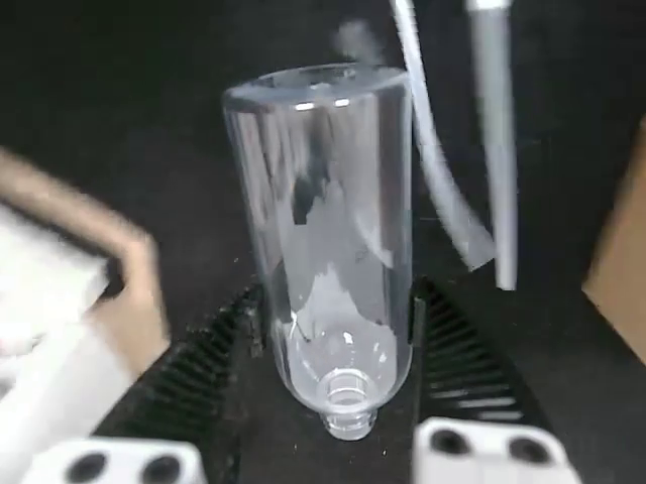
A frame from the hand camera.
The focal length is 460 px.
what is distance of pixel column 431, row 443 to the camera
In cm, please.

The depth is 7.7 centimetres.

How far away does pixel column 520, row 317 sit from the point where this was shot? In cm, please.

15.5 centimetres or so.

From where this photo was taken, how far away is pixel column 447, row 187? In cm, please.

That's 13.1 centimetres.

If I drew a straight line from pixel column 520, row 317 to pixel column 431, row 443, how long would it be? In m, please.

~0.093 metres

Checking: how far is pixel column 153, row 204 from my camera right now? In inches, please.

It's about 5.2 inches away.

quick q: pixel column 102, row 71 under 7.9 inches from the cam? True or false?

True

